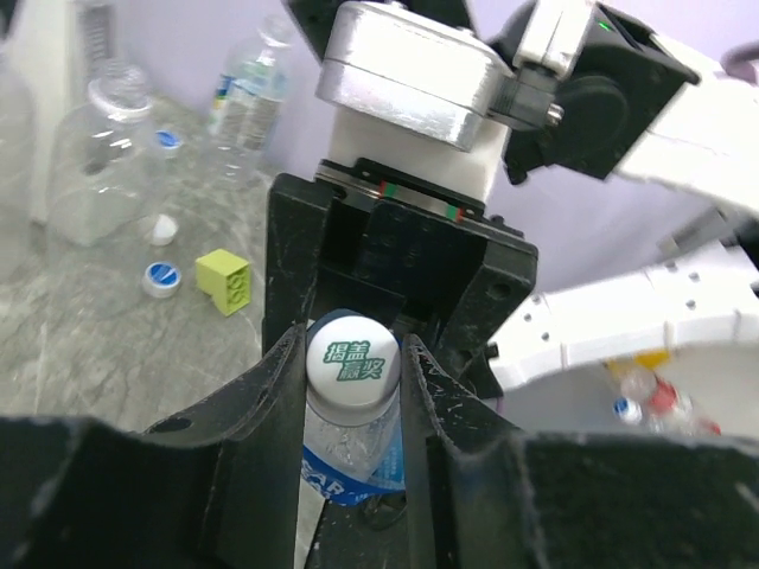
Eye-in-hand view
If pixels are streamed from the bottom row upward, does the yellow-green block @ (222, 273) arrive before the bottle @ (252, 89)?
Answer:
Yes
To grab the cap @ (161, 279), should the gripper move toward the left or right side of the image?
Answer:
Left
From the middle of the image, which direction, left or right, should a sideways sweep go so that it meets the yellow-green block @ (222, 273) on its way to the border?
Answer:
Left
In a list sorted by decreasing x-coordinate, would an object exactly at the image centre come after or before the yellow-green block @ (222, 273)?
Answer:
Before
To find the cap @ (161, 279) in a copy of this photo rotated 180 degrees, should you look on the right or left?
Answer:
Right
